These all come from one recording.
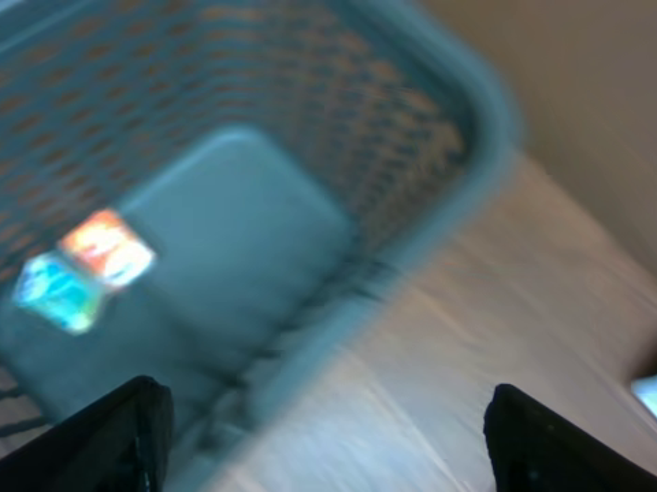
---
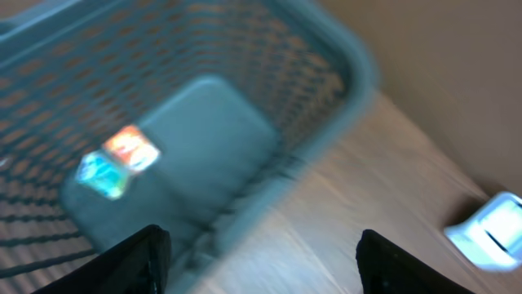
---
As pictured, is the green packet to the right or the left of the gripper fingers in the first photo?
left

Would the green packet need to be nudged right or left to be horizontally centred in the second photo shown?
right

